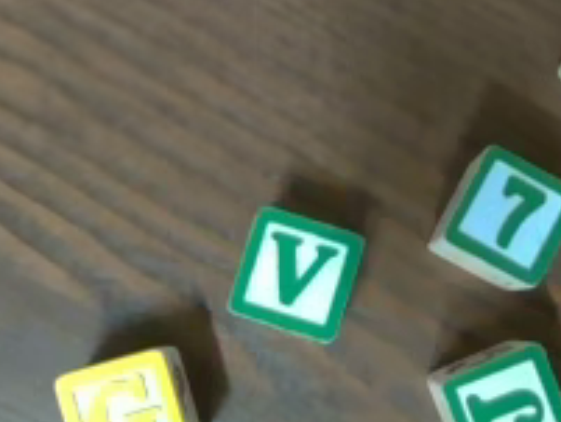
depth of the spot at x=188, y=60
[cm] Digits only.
28.4
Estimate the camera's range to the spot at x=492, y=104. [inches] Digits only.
11.0
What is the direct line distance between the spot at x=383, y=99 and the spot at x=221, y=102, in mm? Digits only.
49
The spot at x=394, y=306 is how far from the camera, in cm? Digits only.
27.3
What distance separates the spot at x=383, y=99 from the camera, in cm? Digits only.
28.1
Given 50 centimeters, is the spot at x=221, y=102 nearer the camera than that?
yes
